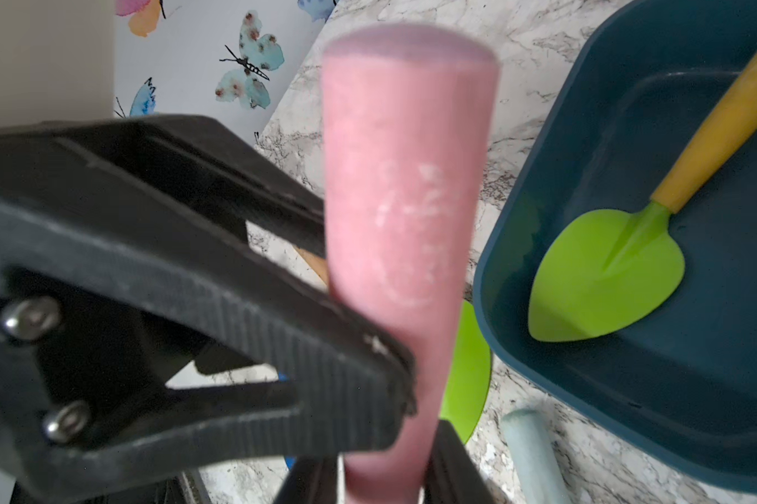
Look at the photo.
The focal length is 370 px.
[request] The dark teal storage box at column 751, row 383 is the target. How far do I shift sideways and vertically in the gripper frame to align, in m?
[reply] right by 0.195 meters, down by 0.062 meters
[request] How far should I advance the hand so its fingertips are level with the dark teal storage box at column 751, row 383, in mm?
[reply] roughly 79 millimeters
